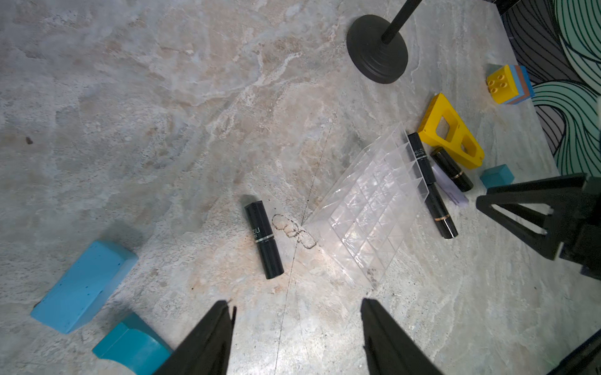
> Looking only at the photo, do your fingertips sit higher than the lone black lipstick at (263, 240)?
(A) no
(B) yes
(A) no
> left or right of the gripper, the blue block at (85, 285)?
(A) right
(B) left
(B) left
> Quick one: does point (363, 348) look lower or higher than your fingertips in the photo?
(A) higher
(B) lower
(B) lower
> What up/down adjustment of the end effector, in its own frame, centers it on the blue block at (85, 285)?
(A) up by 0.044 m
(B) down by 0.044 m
(B) down by 0.044 m
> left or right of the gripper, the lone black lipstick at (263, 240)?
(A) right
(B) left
(B) left
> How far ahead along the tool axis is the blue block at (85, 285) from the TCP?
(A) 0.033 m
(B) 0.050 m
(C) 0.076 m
(B) 0.050 m
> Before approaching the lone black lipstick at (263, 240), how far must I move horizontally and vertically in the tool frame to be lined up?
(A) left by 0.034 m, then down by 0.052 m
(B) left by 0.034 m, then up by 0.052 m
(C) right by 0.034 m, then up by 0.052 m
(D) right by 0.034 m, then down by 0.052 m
(A) left by 0.034 m, then down by 0.052 m
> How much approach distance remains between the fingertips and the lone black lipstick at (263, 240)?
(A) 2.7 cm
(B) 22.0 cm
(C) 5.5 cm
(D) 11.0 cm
(D) 11.0 cm
